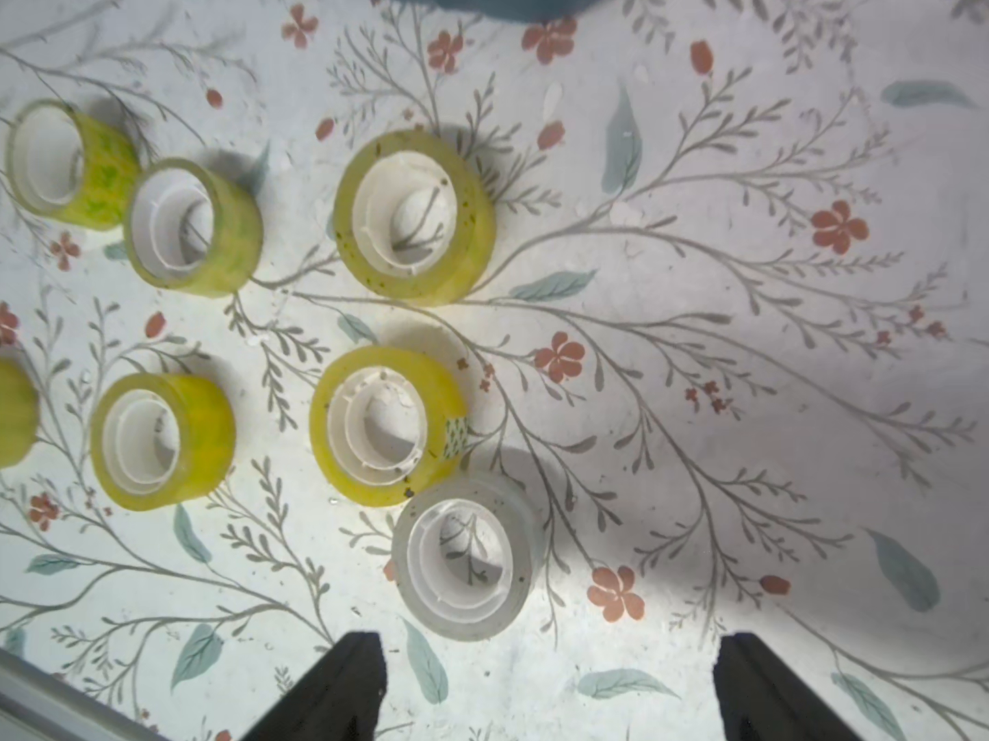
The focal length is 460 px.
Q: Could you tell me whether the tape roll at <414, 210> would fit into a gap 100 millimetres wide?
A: Yes
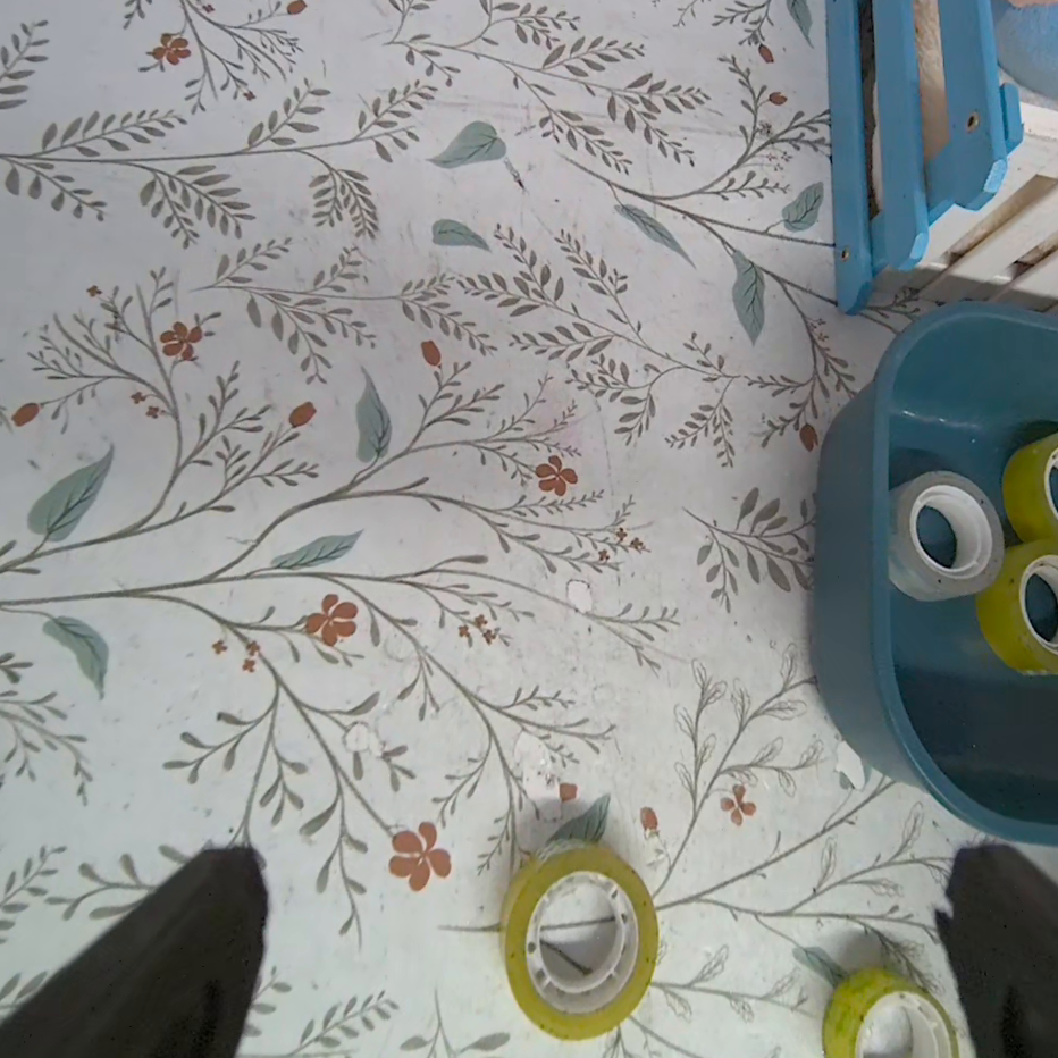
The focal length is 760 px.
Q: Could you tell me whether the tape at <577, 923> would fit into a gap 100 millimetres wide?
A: Yes
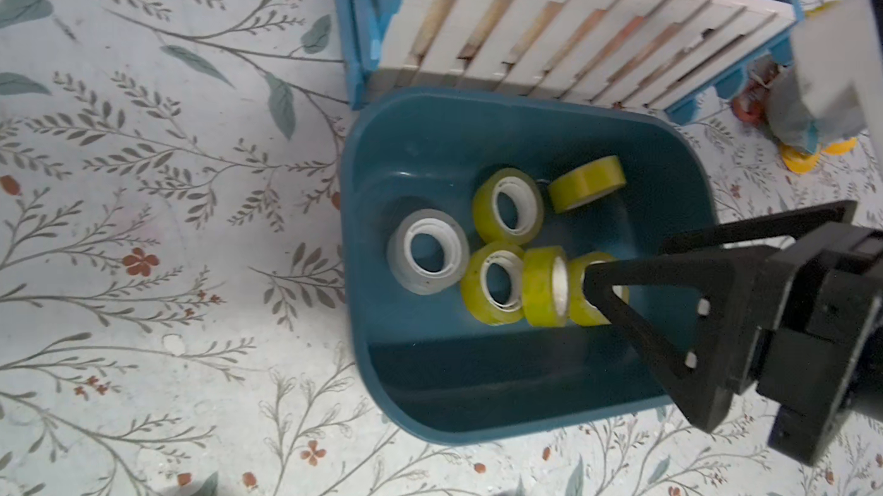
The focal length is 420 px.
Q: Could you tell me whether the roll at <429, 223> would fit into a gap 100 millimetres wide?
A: Yes
